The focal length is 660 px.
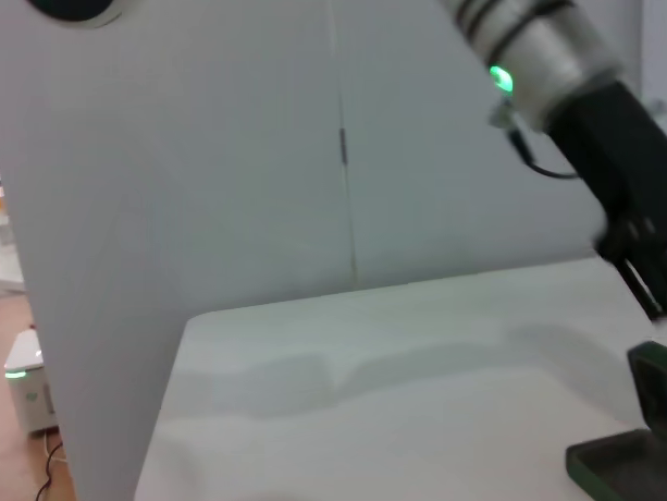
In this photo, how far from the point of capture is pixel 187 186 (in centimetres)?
77.5

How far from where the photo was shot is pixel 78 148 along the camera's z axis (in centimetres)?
74.6

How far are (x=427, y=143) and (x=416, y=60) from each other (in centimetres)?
9.9

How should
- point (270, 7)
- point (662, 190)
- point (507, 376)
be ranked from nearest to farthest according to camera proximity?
point (662, 190) → point (507, 376) → point (270, 7)

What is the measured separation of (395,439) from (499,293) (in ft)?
1.077

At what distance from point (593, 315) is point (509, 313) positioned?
3.30 inches

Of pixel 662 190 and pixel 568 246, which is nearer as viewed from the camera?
pixel 662 190

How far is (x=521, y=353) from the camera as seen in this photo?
0.611m

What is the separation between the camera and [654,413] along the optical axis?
1.355 feet

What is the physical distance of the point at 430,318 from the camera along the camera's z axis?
0.711 metres

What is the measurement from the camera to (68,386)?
82.1 centimetres

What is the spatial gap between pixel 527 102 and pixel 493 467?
0.242 meters

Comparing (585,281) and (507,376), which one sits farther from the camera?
(585,281)

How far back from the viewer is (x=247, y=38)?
740 mm

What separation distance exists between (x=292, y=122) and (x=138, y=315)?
29.8 cm

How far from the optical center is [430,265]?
0.854 metres

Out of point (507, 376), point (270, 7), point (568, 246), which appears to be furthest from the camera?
point (568, 246)

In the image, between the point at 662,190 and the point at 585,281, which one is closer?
the point at 662,190

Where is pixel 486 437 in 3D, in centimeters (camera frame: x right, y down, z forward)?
(11.2, 13.7, 48.3)

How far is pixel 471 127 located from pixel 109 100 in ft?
1.393

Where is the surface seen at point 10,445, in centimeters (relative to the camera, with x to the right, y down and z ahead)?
(-79.5, 48.1, 165.2)

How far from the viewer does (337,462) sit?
469mm

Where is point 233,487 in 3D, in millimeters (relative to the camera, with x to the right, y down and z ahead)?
(-68, 161, 452)
